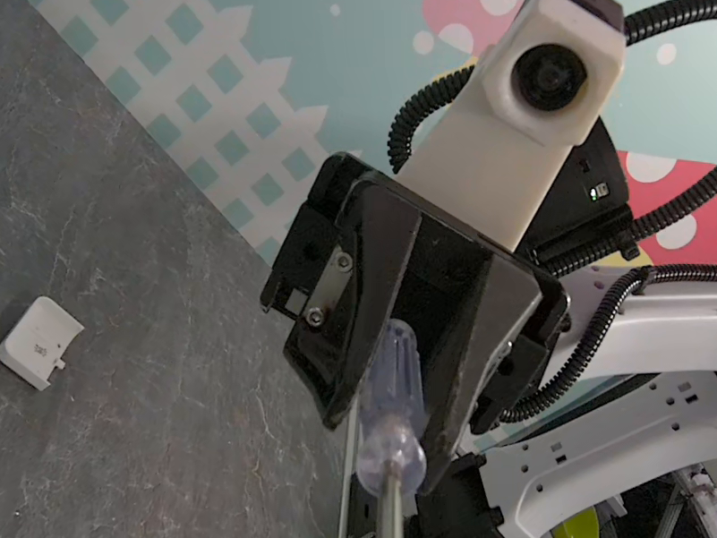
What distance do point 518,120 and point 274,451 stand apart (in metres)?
0.421

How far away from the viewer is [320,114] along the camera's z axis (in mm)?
667

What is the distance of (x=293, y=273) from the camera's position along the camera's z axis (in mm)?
226

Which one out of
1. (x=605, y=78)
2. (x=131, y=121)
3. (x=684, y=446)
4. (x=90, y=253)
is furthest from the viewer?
(x=131, y=121)

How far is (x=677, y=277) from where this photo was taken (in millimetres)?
368

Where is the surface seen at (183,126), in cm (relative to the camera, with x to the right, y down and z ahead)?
(-19.5, -14.9, 68.4)

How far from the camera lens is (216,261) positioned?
61.8 centimetres

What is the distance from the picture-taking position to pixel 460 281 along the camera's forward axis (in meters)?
0.196

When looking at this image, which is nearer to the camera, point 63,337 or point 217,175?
point 63,337

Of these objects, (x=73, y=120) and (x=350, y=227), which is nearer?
(x=350, y=227)

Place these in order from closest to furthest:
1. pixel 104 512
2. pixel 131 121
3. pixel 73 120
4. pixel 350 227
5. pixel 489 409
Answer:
pixel 350 227
pixel 489 409
pixel 104 512
pixel 73 120
pixel 131 121

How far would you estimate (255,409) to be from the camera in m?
0.547

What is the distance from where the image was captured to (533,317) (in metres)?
0.222

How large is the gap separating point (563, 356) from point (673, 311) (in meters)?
0.073

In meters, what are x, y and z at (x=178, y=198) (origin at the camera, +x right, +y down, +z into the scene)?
(-0.182, -0.068, 0.624)

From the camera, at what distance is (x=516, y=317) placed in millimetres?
179

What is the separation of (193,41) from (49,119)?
7.16 inches

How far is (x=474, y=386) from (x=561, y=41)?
3.72 inches

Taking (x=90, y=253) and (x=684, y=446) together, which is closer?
(x=684, y=446)

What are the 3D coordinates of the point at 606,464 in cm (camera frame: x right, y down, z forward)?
(19.0, 13.9, 44.8)

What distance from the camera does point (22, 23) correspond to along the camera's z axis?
56.0cm

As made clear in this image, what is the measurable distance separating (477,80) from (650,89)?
53.6cm

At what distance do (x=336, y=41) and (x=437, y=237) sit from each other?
19.26 inches
